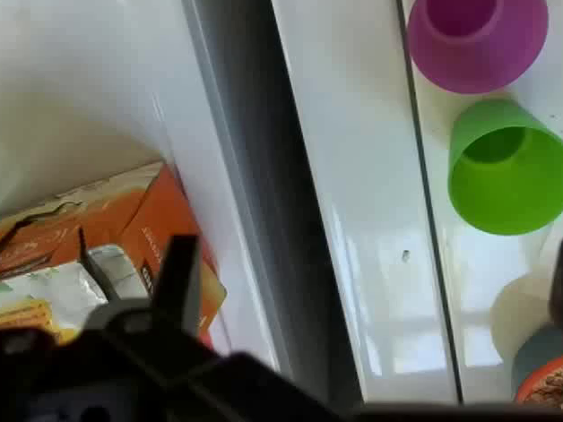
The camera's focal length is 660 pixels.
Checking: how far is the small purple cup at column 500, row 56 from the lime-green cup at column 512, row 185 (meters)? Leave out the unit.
0.09

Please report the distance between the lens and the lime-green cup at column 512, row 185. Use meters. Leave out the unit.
0.46

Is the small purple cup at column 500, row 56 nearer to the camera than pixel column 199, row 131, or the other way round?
small purple cup at column 500, row 56

